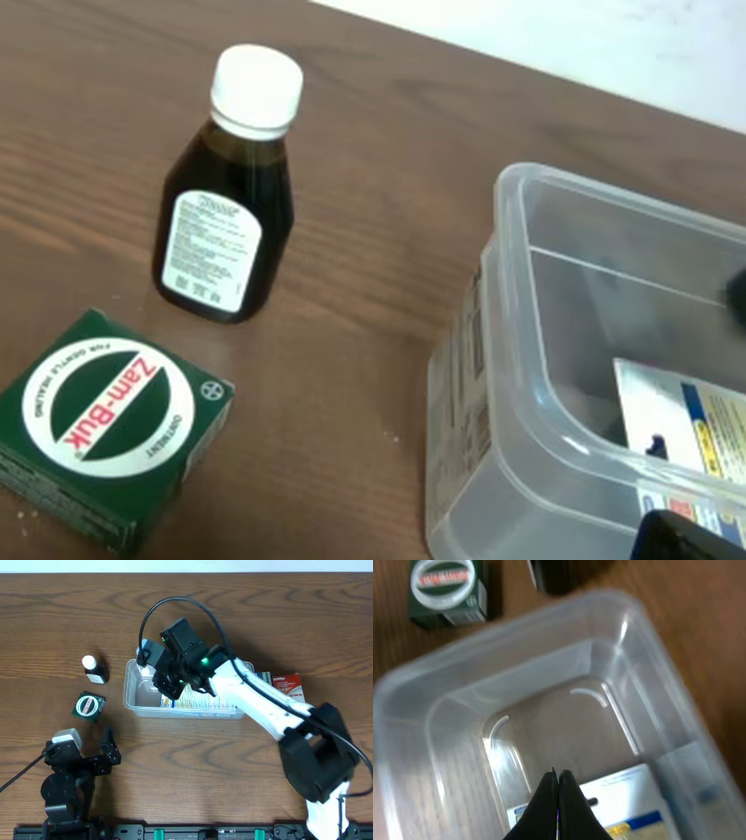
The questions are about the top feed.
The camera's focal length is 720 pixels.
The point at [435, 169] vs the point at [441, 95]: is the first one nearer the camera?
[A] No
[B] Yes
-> [B] Yes
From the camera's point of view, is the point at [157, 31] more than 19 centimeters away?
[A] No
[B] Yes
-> [B] Yes
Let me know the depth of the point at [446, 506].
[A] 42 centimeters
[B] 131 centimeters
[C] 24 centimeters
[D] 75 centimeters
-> [C] 24 centimeters
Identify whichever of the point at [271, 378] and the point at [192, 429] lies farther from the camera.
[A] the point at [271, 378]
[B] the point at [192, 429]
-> [A] the point at [271, 378]
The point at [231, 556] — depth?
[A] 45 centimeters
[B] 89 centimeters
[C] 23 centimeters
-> [C] 23 centimeters
